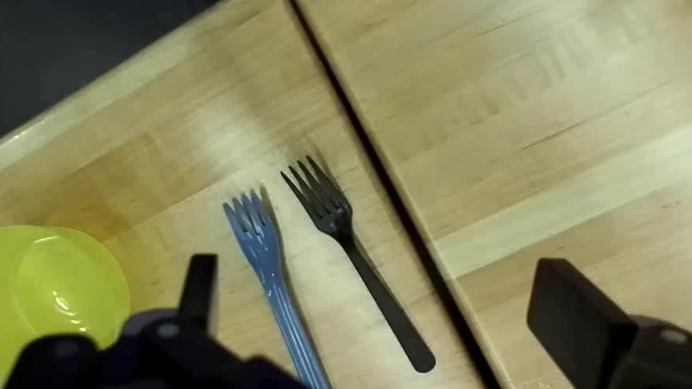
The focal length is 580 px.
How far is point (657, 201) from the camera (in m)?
0.323
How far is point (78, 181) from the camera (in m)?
0.397
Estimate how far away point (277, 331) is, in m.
0.387
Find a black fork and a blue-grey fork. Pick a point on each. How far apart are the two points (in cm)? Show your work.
Black fork: pixel (322, 198), depth ≈ 35.7 cm
Blue-grey fork: pixel (249, 218), depth ≈ 36.9 cm
Offset in the image plane ≈ 4.7 cm
Depth offset = 36.9 − 35.7 = 1.2 cm
Straight-line distance = √(offset in the image plane² + depth offset²) = √(4.7² + 1.2²) = 4.9 cm
